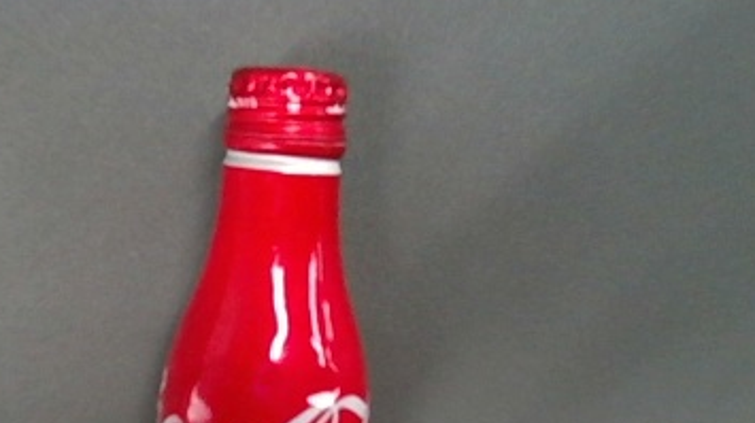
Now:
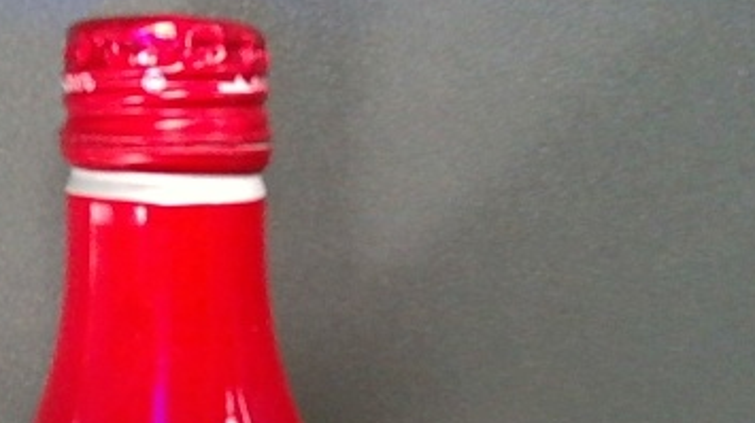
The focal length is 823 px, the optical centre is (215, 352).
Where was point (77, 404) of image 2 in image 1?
[211, 286]
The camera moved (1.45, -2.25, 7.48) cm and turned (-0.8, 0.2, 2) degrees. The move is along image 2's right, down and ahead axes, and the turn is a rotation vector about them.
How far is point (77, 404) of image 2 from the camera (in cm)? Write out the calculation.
Match in image 1: (211, 286)
Lens distortion: small
With the camera's turn undone = (211, 286) rotated by (0.8, -0.2, -2) degrees = (206, 275)
Disparity in x = 206 - 77 = 129 px
Pixels from centre = 206 - 215 = -9 px
Depth = (focal length * move right - pixels from centre * move ahead) / disparity = (823 * 1.45 - (-9) * 7.48) / 129 = (1193.35 - (-67.32)) / 129 = 1260.67 / 129 = 9.8 cm
